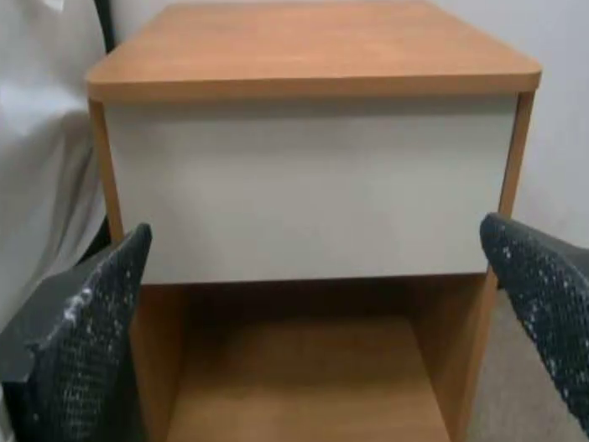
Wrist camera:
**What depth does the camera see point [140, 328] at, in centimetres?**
~44.8 centimetres

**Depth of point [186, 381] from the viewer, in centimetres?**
~60.5 centimetres

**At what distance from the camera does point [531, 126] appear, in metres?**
~0.732 metres

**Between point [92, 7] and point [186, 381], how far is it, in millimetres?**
~411 millimetres

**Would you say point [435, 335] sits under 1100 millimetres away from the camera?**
Yep

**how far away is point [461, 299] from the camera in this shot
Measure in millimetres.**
~512 millimetres

